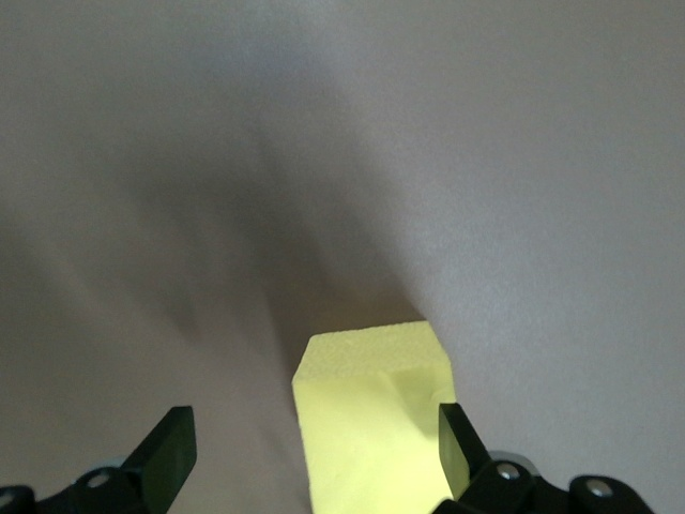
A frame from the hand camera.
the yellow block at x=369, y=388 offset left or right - 2.0 centimetres right
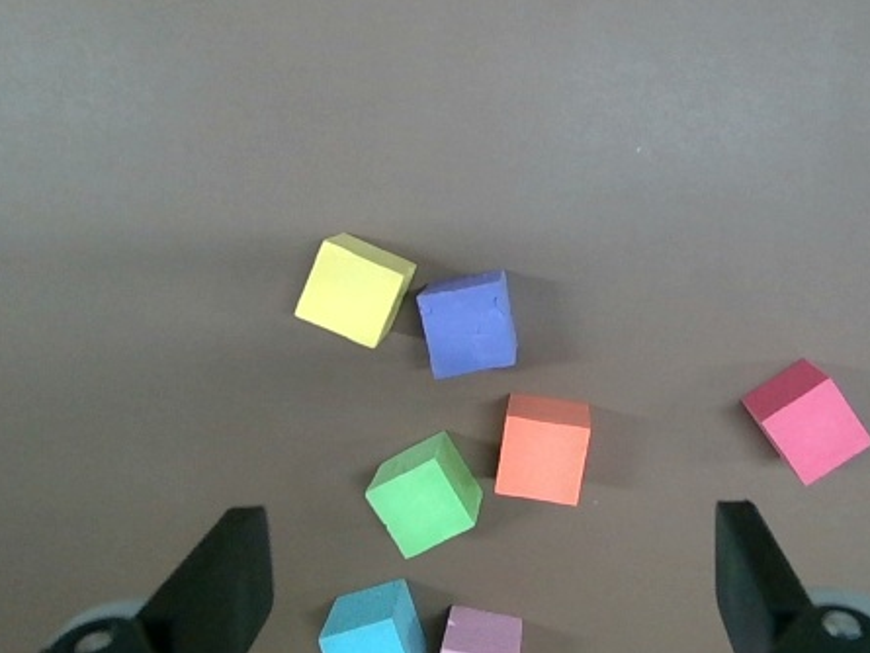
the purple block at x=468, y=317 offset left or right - 3.9 centimetres left
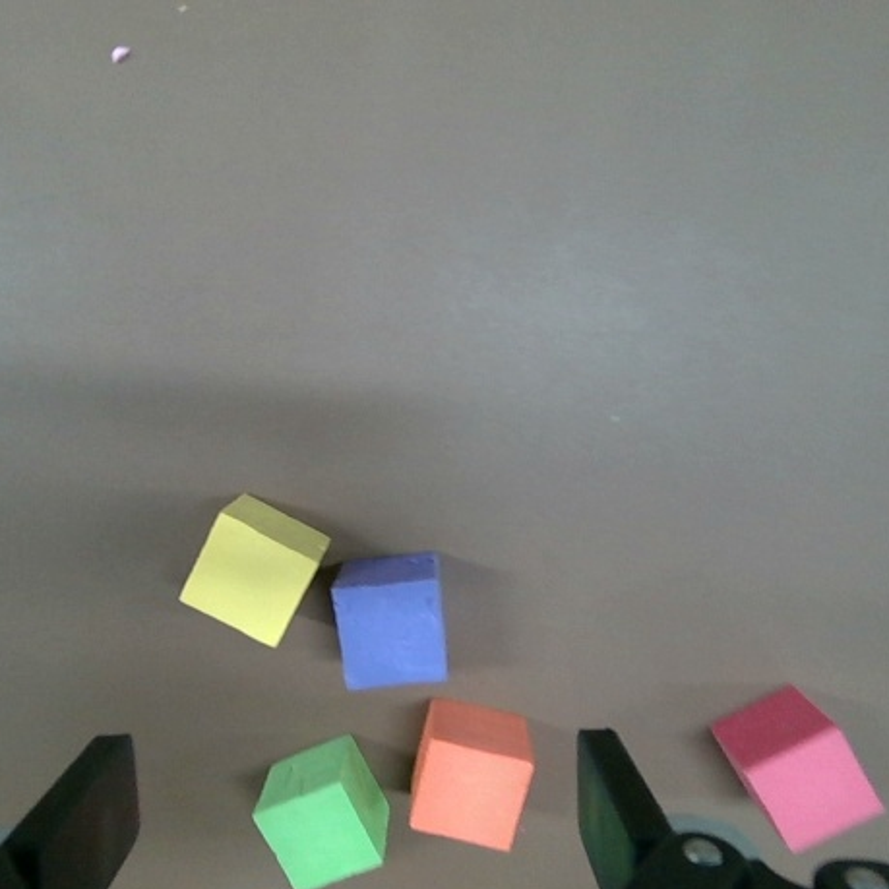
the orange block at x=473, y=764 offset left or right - 5.2 centimetres right
